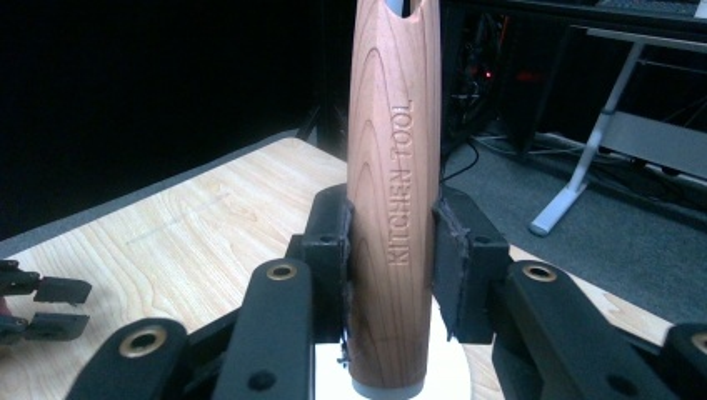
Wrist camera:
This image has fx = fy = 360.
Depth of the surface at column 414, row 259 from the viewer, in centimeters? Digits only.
9.4
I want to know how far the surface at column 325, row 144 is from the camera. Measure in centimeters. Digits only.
171.8
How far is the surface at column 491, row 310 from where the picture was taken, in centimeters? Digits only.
7.8
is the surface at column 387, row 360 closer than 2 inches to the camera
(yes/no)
No.
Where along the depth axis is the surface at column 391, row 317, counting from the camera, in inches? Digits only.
3.7
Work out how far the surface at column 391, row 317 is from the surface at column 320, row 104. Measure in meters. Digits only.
1.575
